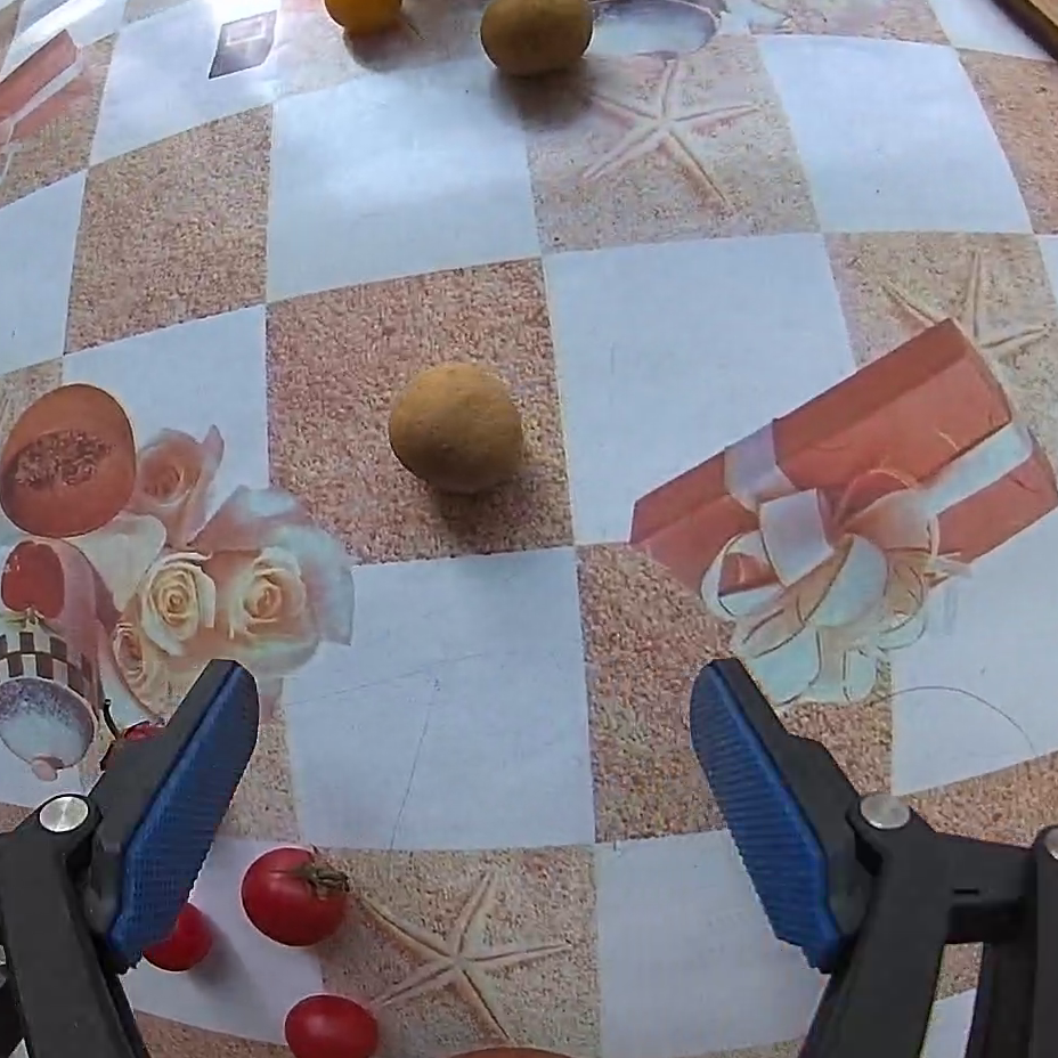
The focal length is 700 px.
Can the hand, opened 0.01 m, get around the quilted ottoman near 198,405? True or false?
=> quilted ottoman not found
